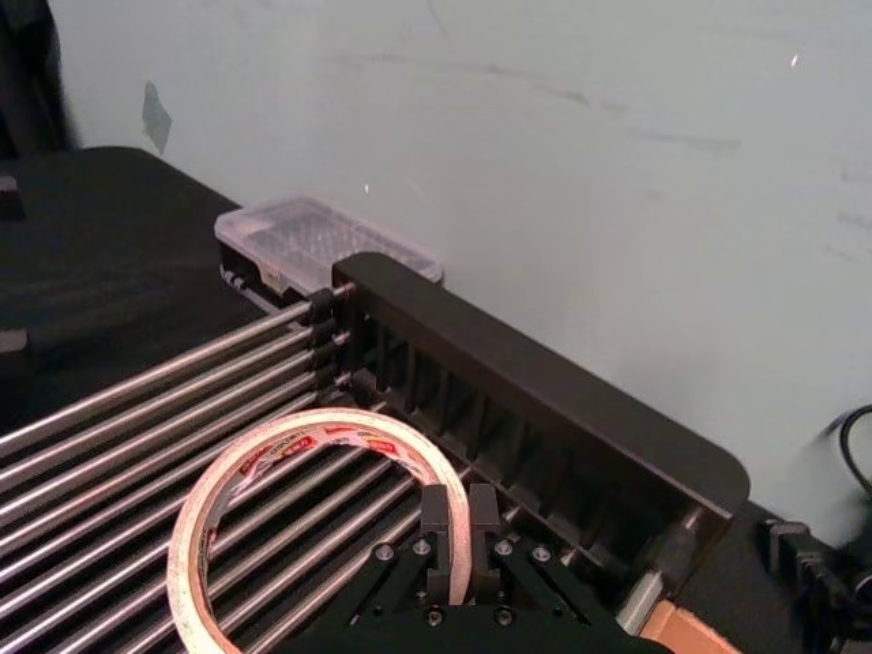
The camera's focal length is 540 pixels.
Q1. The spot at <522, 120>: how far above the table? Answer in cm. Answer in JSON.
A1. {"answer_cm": 14.3}

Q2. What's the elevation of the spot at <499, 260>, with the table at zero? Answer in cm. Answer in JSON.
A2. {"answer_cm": 5.5}

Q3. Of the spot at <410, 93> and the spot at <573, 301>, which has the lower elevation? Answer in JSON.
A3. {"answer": "spot at <573, 301>"}

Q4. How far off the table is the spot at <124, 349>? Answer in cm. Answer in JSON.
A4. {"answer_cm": 0.0}

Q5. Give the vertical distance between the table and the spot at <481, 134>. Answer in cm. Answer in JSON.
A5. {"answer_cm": 12.9}

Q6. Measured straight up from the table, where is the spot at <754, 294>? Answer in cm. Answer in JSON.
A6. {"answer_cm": 9.6}

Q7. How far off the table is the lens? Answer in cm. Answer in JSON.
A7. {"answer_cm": 22.4}

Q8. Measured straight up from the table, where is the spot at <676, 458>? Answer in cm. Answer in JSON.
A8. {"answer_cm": 7.3}

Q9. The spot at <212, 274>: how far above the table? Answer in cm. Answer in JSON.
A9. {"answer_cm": 0.0}

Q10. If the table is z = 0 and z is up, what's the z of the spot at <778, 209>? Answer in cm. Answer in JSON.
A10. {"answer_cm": 13.6}

